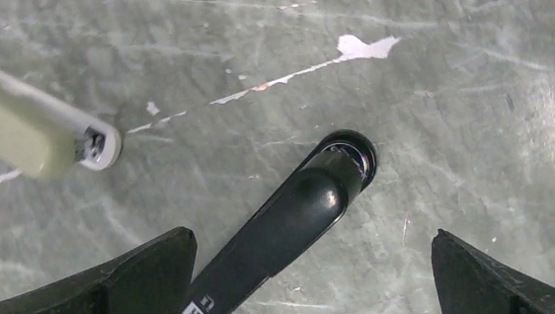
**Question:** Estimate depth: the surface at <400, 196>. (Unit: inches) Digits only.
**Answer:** 9.5

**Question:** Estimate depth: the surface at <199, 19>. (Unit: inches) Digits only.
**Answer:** 10.2

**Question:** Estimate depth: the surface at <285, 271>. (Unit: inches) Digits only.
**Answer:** 10.5

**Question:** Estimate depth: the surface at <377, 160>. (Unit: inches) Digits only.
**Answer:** 9.5

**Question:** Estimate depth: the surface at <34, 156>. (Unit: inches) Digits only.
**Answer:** 9.3

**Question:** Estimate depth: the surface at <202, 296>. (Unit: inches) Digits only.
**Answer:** 9.2

